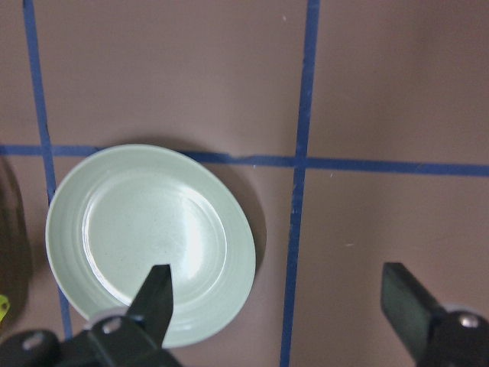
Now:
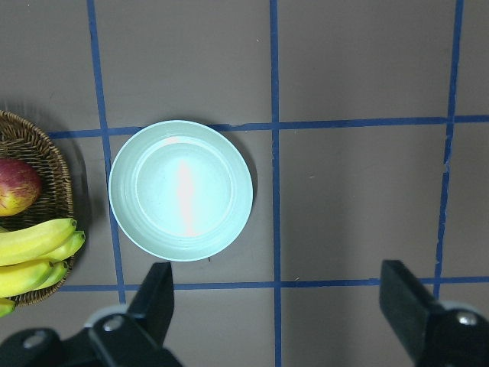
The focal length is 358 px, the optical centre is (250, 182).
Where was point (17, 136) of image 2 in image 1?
out of view
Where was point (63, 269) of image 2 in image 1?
out of view
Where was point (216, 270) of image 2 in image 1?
[199, 354]
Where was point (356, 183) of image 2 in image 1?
[420, 261]
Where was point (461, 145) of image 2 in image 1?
out of view
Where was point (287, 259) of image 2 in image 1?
[302, 354]
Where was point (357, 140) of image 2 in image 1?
[432, 196]
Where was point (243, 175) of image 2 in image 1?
[242, 234]
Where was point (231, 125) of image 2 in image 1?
[232, 156]
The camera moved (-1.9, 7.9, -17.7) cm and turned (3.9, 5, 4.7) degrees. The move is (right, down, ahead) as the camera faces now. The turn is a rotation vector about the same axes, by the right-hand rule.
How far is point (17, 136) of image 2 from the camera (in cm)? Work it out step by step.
Same point in image 1: out of view, so can't triangulate
Depth by eye: about 49.1 cm
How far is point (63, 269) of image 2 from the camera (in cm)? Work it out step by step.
Same point in image 1: out of view, so can't triangulate
Depth by eye: about 47.0 cm
